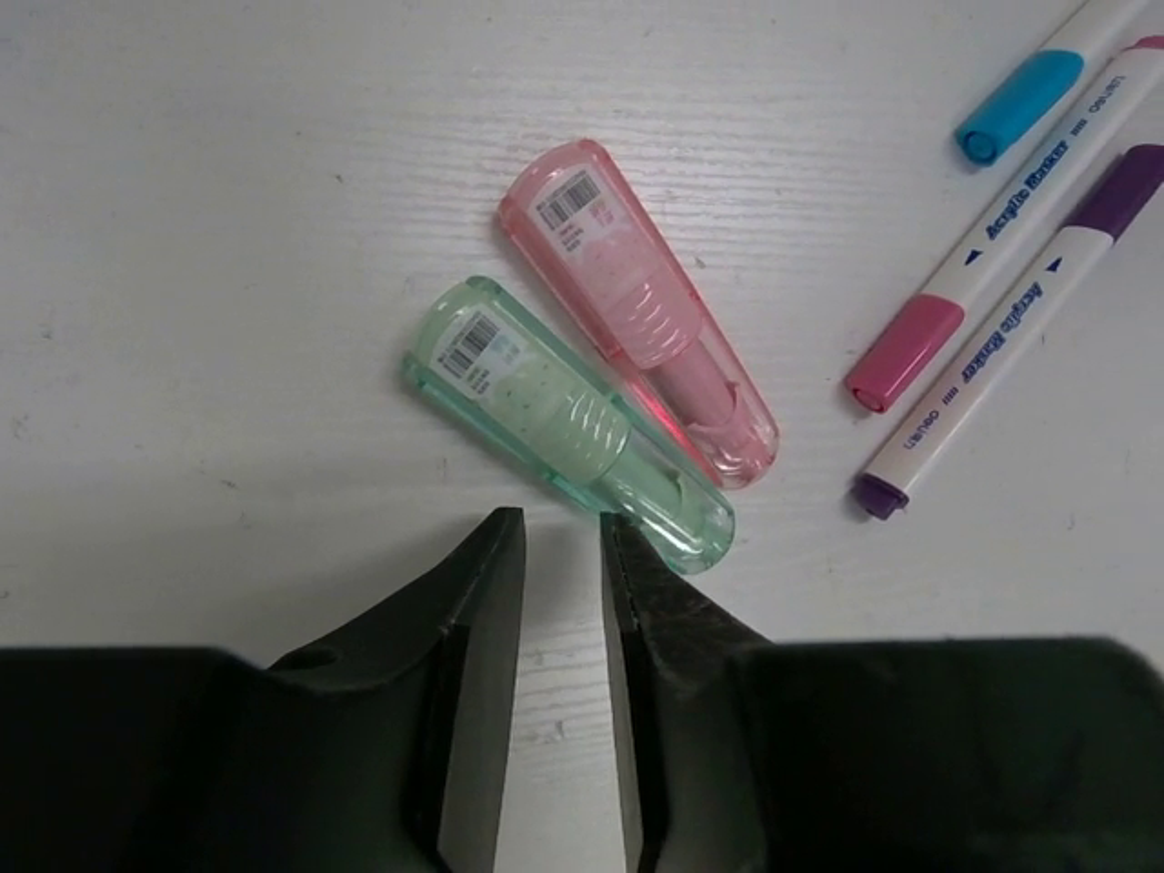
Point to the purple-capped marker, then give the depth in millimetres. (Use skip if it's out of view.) (x=1010, y=346), 176 millimetres
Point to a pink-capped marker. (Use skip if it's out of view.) (x=992, y=226)
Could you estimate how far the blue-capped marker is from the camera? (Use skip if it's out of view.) It's 173 millimetres away.
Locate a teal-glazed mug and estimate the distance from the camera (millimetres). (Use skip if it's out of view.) skip
